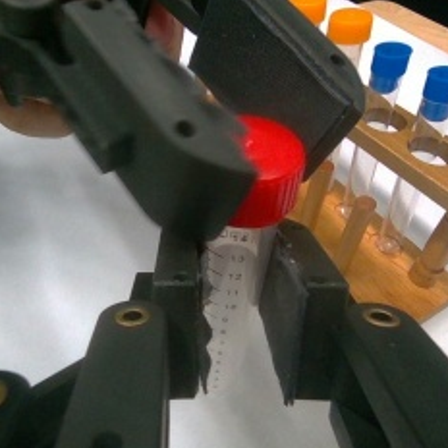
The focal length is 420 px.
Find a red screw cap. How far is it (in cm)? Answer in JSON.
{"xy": [271, 145], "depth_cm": 7.0}
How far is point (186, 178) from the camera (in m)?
0.07
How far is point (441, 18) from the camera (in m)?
1.34
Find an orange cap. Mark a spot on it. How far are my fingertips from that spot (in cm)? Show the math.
Where the fingertips would meet: pixel (223, 253), depth ≈ 11.2 cm
Orange cap: pixel (352, 20), depth ≈ 20.3 cm
Ahead = object depth - fingertip depth = 20.3 - 11.2 = 9.1 cm
Right of the fingertips ≈ 7.0 cm
Down from the fingertips ≈ -10.8 cm
Total distance = sqrt(ahead^2 + right^2 + down^2) = sqrt(9.1^2 + 7.0^2 + (-10.8)^2) = 15.8 cm
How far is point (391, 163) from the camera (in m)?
0.20
